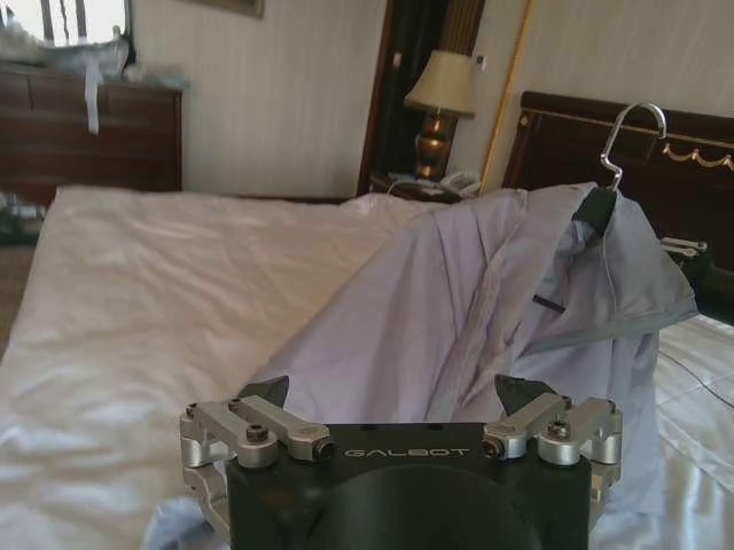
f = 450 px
What's the z-distance of the point at (x=634, y=38) from the camera? Round it. Tell me briefly.
Answer:
Around 1.9 m.
What's the z-distance of the point at (x=155, y=317) from the camera? Round it. Tell me briefly.
Answer:
Looks like 0.9 m.
Estimate the distance from the camera to the point at (x=318, y=125). Round it. Tell me briefly.
Answer:
Its depth is about 3.8 m.
Please estimate how far the point at (x=318, y=125) lies from the point at (x=634, y=38). Round it. Tell me briefly.
Answer:
Roughly 2.4 m in a straight line.
Relative to the camera, is the point at (x=415, y=119) nearer than the point at (x=711, y=97)?
Answer:
No.
